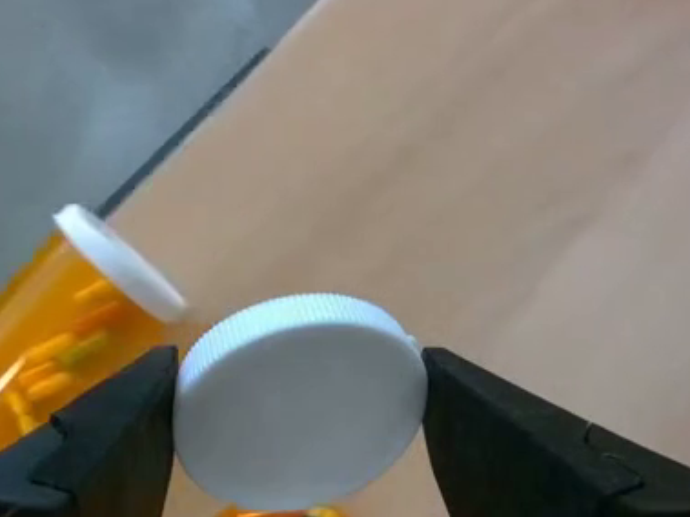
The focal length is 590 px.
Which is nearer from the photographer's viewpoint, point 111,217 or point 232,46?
point 111,217

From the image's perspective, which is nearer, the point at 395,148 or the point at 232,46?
the point at 395,148

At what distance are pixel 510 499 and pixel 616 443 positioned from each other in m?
0.015

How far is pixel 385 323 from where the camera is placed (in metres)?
0.098

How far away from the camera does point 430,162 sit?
0.202 m

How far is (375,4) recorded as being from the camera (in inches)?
8.54

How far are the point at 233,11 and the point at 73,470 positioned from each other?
1.395 m

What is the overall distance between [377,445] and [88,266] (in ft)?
0.303

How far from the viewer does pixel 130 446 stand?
0.231ft

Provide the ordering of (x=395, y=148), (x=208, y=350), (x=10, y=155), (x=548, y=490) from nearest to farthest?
1. (x=548, y=490)
2. (x=208, y=350)
3. (x=395, y=148)
4. (x=10, y=155)

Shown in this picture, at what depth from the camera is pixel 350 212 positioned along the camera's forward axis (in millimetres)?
197

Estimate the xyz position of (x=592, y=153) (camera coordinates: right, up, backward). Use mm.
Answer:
(79, 34, -205)

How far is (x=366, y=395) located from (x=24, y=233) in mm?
1262

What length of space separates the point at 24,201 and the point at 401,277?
3.997 ft

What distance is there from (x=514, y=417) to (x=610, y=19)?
0.608 ft

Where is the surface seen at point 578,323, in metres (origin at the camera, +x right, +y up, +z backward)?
(0.070, -0.020, -0.191)

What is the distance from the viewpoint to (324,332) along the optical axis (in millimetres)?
92

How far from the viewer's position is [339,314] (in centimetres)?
9.4

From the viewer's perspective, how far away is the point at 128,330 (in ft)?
0.582

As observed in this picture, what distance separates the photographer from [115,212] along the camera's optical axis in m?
0.195

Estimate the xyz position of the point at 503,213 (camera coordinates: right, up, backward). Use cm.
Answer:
(5.0, 1.4, -19.9)

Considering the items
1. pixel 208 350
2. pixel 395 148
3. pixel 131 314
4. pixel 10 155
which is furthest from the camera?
pixel 10 155

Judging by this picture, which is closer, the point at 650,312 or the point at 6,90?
the point at 650,312
